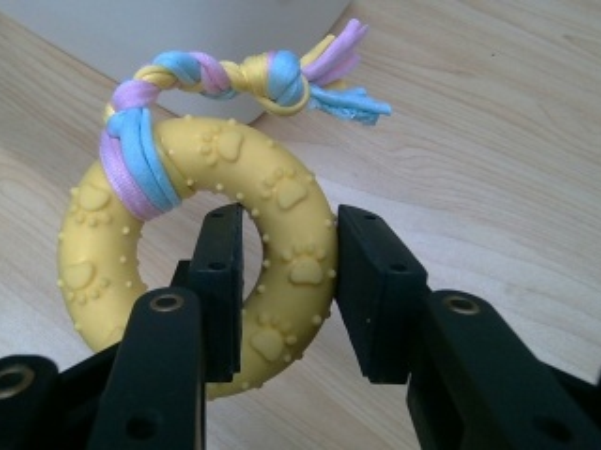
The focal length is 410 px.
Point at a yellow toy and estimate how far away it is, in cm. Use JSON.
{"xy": [175, 158], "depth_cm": 9.4}
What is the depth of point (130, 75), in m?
0.274
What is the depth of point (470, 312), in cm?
6.8
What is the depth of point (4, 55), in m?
0.288
